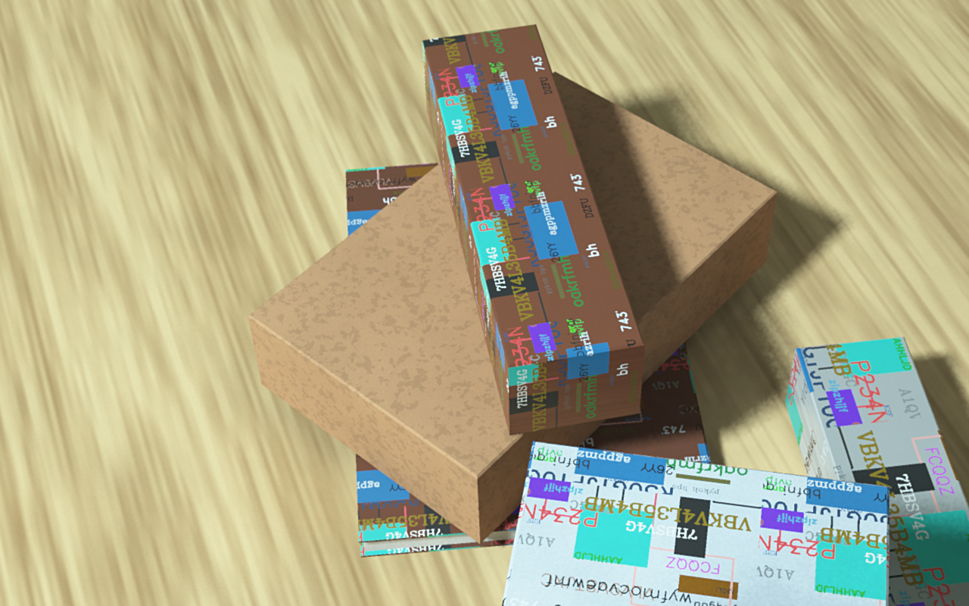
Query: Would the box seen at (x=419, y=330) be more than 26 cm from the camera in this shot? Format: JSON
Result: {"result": true}
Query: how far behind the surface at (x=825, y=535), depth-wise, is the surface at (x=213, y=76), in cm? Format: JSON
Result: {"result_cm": 37.4}
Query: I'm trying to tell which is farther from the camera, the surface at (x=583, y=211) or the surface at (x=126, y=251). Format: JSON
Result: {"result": "surface at (x=126, y=251)"}
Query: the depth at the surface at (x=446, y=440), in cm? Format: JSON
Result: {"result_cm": 58.2}
